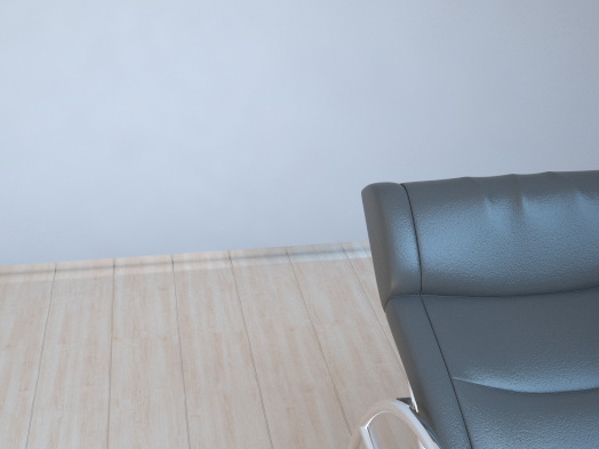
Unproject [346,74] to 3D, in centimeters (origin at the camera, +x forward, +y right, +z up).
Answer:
(415, 19, 62)

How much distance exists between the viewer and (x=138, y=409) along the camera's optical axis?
331 centimetres

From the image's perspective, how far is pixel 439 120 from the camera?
429cm

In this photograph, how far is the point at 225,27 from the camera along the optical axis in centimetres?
400

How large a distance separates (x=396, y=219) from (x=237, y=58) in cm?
181

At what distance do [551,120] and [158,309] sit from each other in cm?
185

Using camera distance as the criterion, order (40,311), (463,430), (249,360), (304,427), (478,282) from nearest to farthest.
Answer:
(463,430) → (478,282) → (304,427) → (249,360) → (40,311)

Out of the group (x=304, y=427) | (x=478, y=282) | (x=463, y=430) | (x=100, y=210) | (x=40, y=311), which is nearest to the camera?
(x=463, y=430)

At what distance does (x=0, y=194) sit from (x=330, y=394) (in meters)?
1.66

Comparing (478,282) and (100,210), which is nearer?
(478,282)

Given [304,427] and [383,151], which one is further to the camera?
[383,151]

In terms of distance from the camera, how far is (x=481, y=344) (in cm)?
238

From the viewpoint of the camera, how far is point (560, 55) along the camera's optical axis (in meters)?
4.26

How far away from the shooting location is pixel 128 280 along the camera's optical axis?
4.19m

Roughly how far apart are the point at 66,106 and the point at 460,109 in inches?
64.3

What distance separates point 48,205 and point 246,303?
933mm

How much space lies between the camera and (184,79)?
4053 mm

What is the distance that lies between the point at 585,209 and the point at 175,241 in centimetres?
218

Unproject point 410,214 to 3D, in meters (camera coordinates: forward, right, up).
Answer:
(2.45, 0.27, 0.03)

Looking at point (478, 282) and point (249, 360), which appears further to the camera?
point (249, 360)

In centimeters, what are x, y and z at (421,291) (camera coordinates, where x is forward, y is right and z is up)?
(245, 29, -16)

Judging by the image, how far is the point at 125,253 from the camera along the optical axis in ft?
14.1

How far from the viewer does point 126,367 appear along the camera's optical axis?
3.55m
